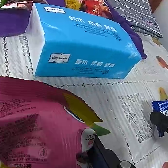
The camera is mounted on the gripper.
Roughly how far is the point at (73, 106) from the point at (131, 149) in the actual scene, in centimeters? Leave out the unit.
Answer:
12
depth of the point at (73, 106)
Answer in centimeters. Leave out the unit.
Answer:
11
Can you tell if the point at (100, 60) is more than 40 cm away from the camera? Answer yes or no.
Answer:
No
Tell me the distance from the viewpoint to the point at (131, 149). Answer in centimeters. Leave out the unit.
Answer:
17
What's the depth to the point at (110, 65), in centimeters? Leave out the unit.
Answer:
21
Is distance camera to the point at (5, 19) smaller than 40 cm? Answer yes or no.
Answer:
Yes
